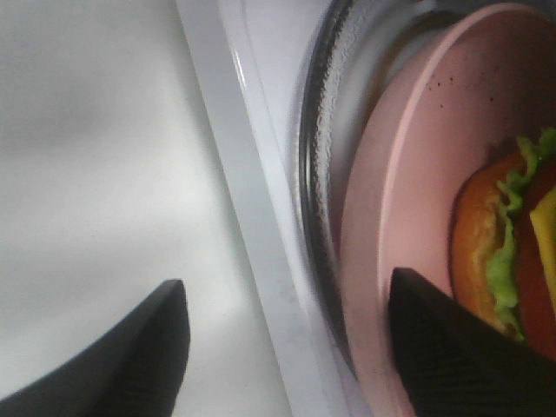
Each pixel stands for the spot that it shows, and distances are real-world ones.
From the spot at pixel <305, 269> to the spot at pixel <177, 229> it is 51 mm.
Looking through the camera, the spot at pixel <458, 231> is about 172 mm away.
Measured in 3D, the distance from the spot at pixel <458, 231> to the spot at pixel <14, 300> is 156 mm.
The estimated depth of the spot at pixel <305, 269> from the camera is 145 mm.
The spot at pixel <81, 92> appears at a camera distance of 144 mm.
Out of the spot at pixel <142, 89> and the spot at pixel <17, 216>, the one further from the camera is the spot at pixel <142, 89>.
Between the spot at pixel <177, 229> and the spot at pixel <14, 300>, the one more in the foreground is the spot at pixel <14, 300>.
